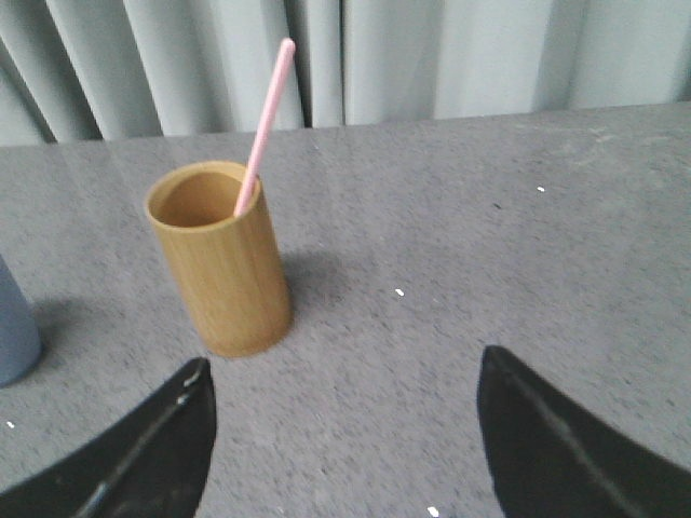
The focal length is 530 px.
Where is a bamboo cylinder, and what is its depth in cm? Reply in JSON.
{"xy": [224, 261], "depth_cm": 34.8}
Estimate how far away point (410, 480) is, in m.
0.33
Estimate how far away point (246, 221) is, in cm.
34.1
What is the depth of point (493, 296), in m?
0.44
